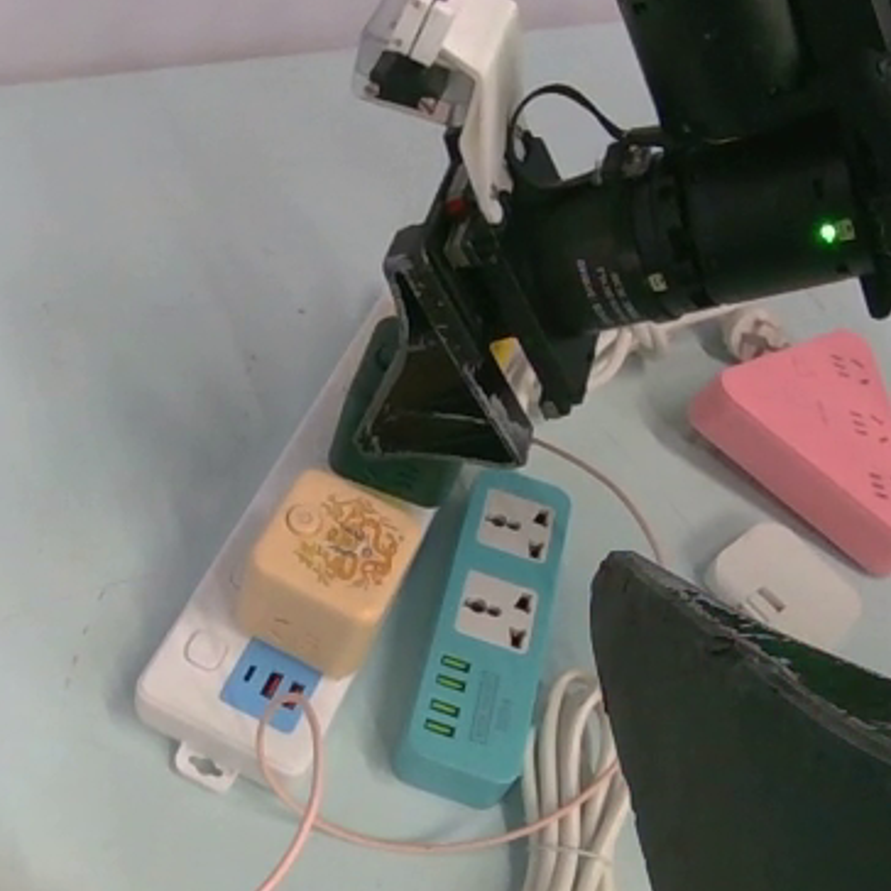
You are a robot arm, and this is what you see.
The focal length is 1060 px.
**In image coordinates, is the beige cube at <331, 559> located right or left of the teal power strip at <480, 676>?
[a] right
[b] left**
b

**When the pink triangular socket block at <791, 412> is moved to the beige cube at <331, 559>, does it go right or left in the photo?
[a] left
[b] right**
a

**Quick check: is the teal power strip more than 12 centimeters wide?
[a] No
[b] Yes**
a

**Which direction on screen, down or up, brings the teal power strip to the pink triangular socket block at <791, 412>?
[a] down
[b] up**
b

**With respect to the picture, does the beige cube at <331, 559> head down or up to reach the pink triangular socket block at <791, 412>?
[a] down
[b] up**
b

